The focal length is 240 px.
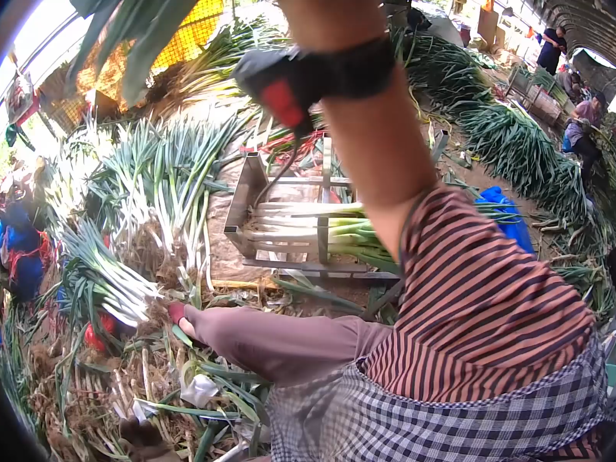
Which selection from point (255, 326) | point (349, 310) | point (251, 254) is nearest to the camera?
point (255, 326)

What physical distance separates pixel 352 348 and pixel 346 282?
1.473ft

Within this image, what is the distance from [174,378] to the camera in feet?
2.034

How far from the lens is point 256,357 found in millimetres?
416

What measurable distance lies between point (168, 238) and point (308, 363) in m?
0.823

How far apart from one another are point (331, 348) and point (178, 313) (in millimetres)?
661

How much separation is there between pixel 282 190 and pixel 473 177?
1.083 m

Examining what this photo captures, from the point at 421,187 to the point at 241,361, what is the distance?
0.462 metres

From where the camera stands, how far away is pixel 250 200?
0.803 metres

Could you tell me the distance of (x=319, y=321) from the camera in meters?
0.470

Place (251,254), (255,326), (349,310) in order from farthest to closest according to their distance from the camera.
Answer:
1. (349,310)
2. (251,254)
3. (255,326)

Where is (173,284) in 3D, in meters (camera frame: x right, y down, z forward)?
(-0.570, 0.223, 0.861)

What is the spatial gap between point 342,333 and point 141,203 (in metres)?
0.990

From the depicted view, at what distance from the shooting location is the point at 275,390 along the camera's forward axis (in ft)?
1.393

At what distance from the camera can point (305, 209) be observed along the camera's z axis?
2.529 feet

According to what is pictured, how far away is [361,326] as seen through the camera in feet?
1.575

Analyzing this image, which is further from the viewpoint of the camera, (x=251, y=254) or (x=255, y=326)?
(x=251, y=254)

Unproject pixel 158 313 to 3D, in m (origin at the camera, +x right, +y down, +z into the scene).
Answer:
(-0.593, 0.320, 0.754)

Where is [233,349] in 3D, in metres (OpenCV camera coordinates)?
(-0.153, 0.238, 0.419)

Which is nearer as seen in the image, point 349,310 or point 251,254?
point 251,254

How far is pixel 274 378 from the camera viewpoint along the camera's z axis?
443mm

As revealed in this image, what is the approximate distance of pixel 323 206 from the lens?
2.546 ft
